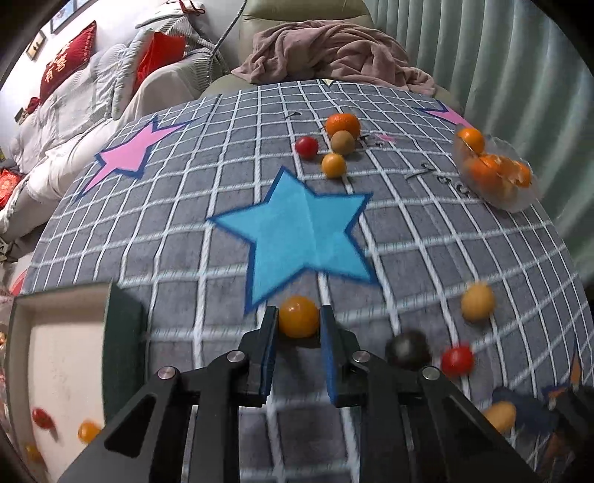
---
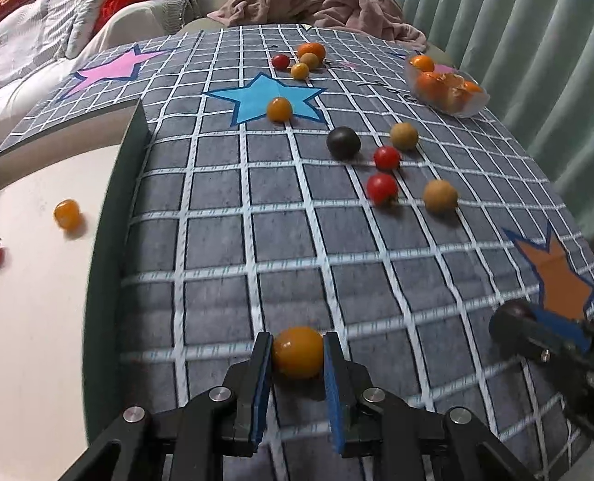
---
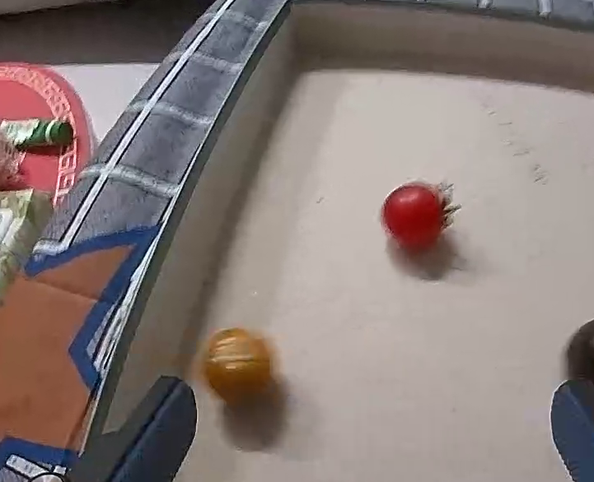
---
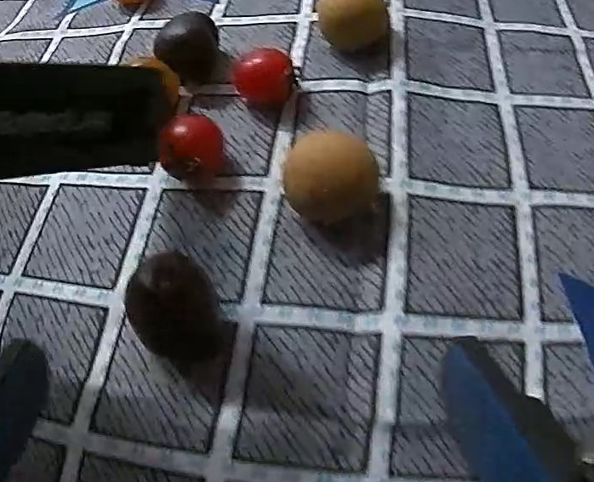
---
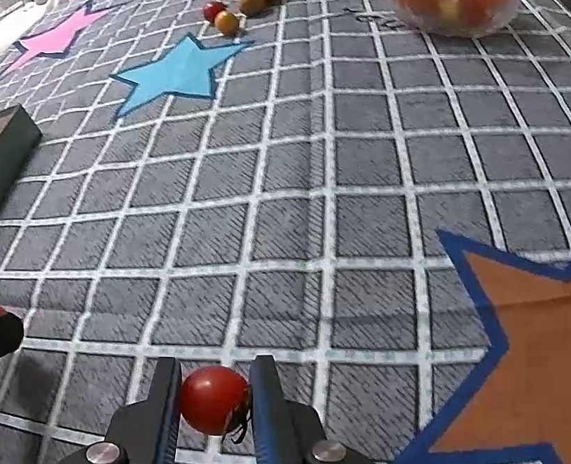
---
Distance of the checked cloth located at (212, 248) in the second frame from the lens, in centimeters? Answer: around 15.5cm
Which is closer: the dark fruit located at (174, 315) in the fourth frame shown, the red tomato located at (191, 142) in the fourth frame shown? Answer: the dark fruit
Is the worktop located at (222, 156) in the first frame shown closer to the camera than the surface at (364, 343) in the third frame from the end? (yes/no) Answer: no
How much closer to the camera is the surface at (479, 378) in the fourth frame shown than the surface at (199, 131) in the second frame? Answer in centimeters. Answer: 12.1cm
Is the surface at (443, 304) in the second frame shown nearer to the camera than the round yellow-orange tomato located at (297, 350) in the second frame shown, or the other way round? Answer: the round yellow-orange tomato located at (297, 350) in the second frame shown
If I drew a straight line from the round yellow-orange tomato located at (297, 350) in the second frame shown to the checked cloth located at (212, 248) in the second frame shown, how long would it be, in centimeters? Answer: around 7.8cm
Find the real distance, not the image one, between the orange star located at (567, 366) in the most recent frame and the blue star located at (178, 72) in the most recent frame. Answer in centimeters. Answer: around 33.0cm
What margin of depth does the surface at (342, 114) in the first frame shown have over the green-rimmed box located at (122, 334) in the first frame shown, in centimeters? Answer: around 11.4cm
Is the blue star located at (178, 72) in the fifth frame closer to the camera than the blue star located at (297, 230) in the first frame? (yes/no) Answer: no
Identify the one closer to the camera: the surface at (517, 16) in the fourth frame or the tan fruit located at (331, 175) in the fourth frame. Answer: the tan fruit located at (331, 175) in the fourth frame
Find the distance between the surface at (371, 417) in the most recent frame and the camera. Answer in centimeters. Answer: around 14.2cm
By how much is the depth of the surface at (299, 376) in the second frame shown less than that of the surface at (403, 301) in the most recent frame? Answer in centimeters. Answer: 6.1cm
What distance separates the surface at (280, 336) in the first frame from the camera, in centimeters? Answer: around 12.3cm
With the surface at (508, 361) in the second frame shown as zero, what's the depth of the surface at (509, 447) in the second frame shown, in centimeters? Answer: around -3.4cm
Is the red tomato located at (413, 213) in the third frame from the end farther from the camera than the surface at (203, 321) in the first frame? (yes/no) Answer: yes
